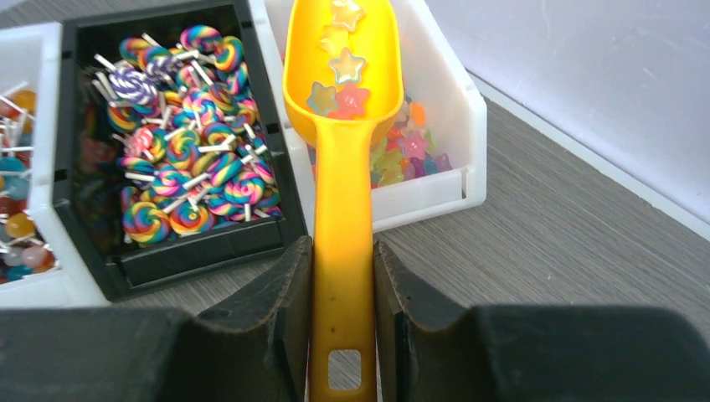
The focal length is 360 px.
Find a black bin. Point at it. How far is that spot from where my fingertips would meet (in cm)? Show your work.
Where the fingertips would meet: at (343, 249), depth: about 14.9 cm
Black bin: at (129, 268), depth: about 20.1 cm
Ahead = object depth - fingertip depth = 20.1 - 14.9 = 5.2 cm
Right of the fingertips: about -12.1 cm
Down from the fingertips: about 1.7 cm
Straight-line distance = sqrt(ahead^2 + right^2 + down^2) = sqrt(5.2^2 + (-12.1)^2 + 1.7^2) = 13.3 cm
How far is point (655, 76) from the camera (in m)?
0.251
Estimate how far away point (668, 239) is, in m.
0.267
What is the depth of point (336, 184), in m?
0.142
